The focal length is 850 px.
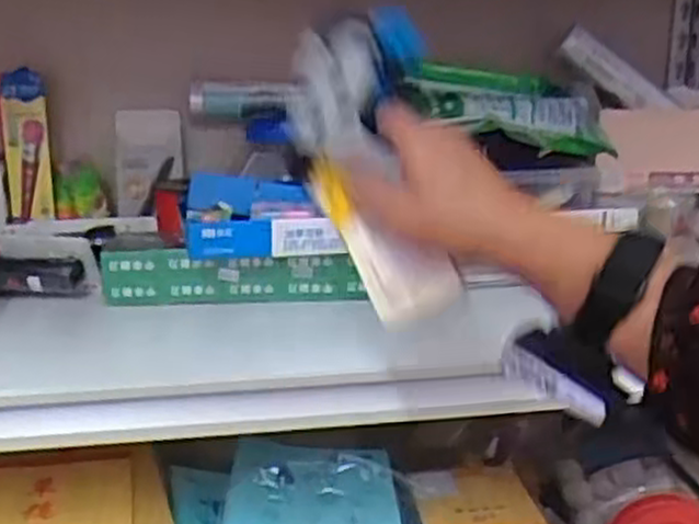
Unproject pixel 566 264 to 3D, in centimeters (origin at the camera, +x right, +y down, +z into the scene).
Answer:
(11.8, 0.2, 46.6)

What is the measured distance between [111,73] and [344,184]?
2.675 feet

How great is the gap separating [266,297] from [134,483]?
23.6cm

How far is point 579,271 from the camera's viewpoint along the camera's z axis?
1.531ft

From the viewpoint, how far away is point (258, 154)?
3.356 ft

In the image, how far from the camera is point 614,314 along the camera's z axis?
455 mm

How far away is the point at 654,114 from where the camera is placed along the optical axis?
3.530 feet

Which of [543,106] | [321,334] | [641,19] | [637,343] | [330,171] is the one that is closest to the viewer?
[637,343]

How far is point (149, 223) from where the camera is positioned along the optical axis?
1.06m

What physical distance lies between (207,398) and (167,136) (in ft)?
1.49

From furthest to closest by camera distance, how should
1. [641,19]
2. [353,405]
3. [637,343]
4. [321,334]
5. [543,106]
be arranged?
[641,19]
[543,106]
[321,334]
[353,405]
[637,343]

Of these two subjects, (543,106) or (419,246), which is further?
(543,106)

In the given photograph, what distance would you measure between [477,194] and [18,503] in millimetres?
593

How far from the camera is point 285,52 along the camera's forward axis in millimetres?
1296

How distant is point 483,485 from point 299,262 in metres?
0.32

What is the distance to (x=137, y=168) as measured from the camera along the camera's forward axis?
3.569 feet

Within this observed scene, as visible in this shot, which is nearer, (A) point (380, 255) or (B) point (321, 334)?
(A) point (380, 255)

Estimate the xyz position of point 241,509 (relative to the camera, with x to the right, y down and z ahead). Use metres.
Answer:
(-0.106, 0.242, 0.831)

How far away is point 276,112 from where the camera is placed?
40.85 inches

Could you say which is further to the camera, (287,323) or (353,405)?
(287,323)

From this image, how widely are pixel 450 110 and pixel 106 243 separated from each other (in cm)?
42.0

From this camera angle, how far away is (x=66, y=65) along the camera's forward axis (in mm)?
1224

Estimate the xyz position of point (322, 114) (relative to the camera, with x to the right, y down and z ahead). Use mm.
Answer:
(-18, -97, 563)
